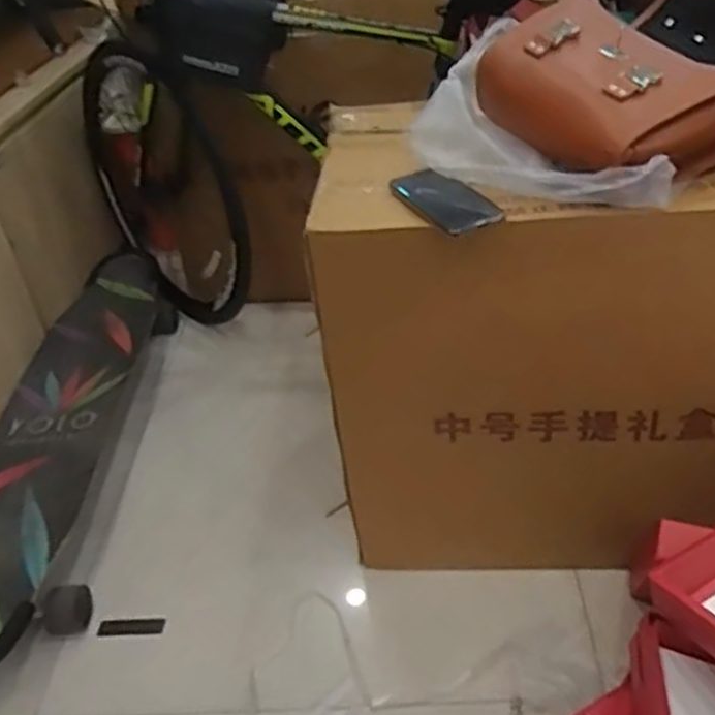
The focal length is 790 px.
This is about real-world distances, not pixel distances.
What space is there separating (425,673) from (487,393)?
40.9 centimetres

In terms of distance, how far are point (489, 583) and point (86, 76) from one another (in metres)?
1.44

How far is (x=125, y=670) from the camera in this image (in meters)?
1.20

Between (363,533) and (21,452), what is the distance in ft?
2.12

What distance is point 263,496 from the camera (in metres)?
1.40

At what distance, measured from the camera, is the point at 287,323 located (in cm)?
188.6

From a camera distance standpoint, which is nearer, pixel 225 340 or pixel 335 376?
pixel 335 376

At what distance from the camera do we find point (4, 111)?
1708 millimetres

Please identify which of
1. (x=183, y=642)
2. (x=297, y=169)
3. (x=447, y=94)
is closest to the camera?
(x=447, y=94)

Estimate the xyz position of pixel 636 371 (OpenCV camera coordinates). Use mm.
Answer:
(359, 17, 1005)

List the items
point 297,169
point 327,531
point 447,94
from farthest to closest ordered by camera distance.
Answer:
point 297,169 → point 327,531 → point 447,94

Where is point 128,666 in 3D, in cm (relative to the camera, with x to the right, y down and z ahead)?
(-33.9, 45.8, 119.8)

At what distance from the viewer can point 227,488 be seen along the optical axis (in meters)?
1.43

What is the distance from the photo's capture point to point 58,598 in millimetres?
1255

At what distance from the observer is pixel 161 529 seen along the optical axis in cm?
138.4

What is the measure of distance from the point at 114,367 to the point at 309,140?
23.50 inches

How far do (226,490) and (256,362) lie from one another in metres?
0.41

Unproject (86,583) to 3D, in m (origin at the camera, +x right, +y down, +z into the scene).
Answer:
(-0.441, 0.365, 1.308)

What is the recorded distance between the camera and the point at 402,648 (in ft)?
3.83

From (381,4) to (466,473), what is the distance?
902 millimetres

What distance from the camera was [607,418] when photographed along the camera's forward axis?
3.455 feet

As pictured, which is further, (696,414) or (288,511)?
(288,511)

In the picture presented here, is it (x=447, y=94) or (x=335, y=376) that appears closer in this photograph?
(x=447, y=94)
